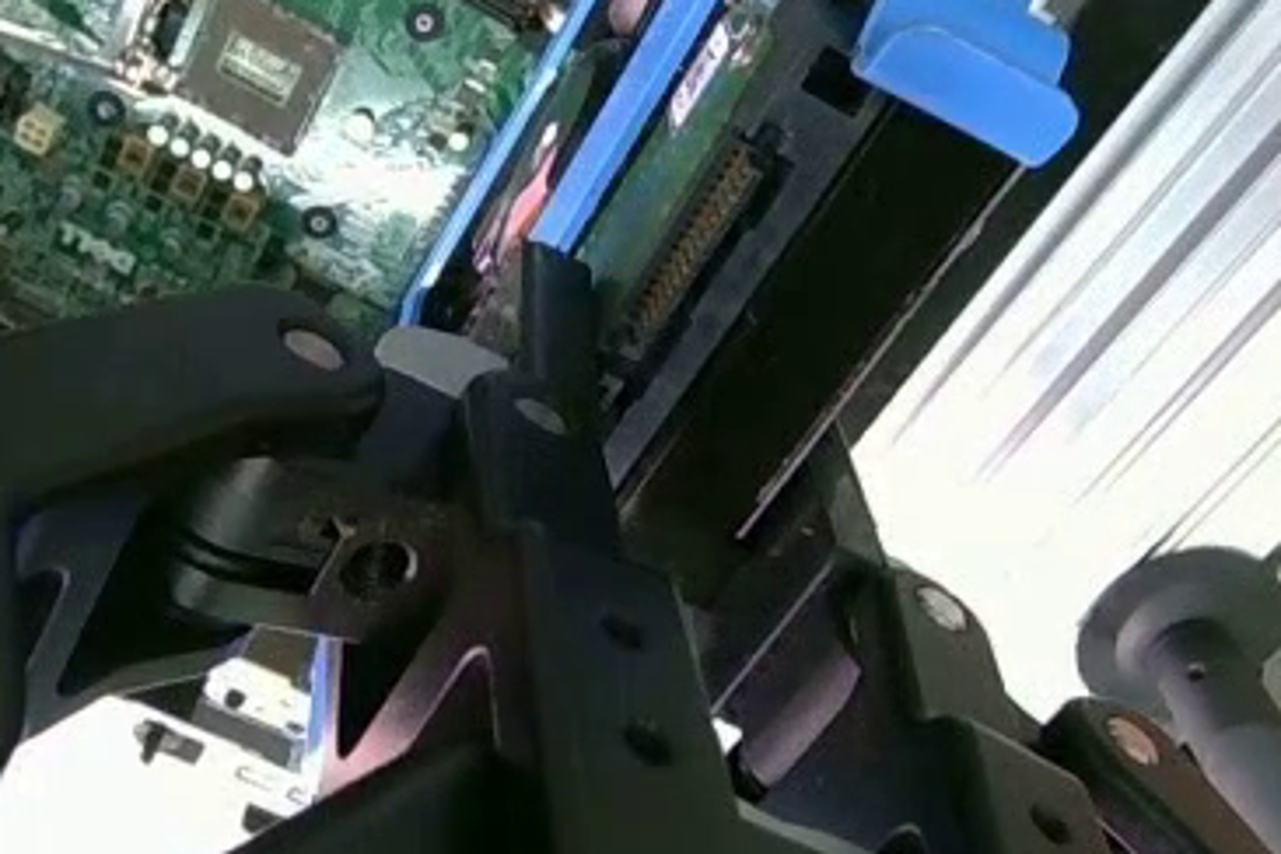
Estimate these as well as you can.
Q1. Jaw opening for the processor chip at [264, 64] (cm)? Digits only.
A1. 4.2

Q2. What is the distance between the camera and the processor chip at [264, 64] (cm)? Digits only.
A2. 42.5

